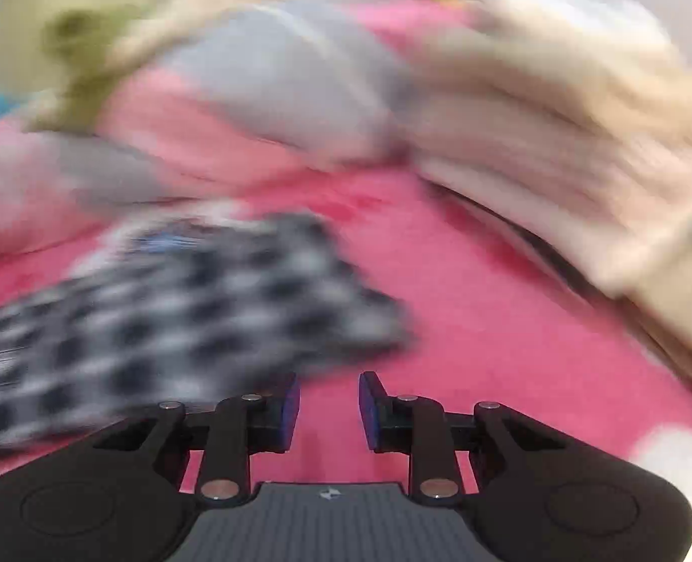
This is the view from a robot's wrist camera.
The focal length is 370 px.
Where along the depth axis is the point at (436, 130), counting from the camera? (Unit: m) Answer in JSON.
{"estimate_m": 0.351}
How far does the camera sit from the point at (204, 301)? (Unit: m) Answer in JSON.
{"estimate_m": 0.298}
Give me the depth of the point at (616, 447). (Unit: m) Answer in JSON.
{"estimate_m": 0.151}
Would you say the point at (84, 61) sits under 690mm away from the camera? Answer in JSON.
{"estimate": true}
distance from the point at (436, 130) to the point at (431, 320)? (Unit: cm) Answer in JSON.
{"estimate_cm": 20.1}
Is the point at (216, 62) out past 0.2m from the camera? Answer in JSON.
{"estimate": true}
